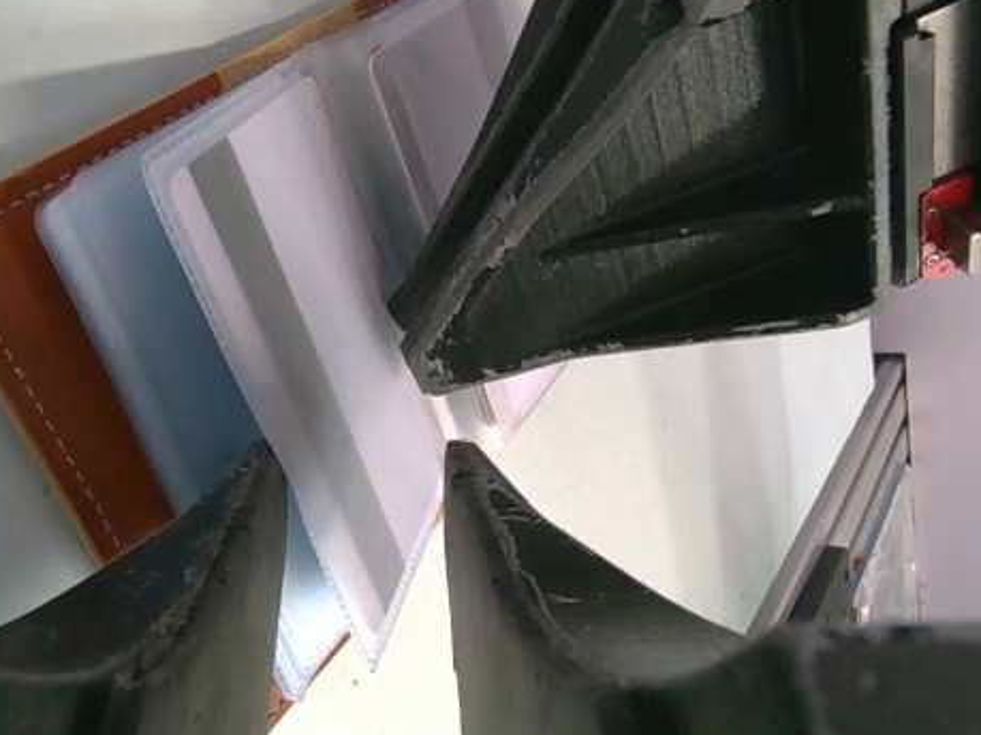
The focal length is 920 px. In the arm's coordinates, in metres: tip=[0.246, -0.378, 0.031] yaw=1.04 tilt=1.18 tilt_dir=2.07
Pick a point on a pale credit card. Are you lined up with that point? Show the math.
Pale credit card: at (306, 304)
Where the gripper would land if it went straight down: (327, 458)
Gap right in the image ≈ -0.004 m
Gap up in the image ≈ 0.025 m
Image right, in the arm's axes = (cos(yaw), sin(yaw)) = (cos(1.04), sin(1.04)) = (0.506, 0.862)
Image up, in the arm's axes = (-sin(yaw), cos(yaw)) = (-0.862, 0.506)
Move = gap right * image right + gap up * image up = -0.004 * (0.506, 0.862) + 0.025 * (-0.862, 0.506) = (-0.024, 0.009) m
Target = tip + move = (0.246, -0.378) + (-0.024, 0.009) = (0.222, -0.369) m
Distance to move = sqrt((-0.024)^2 + 0.009^2) = 0.026 m
Lined up (within 0.02 m)? 0.026 >= 0.02, so no
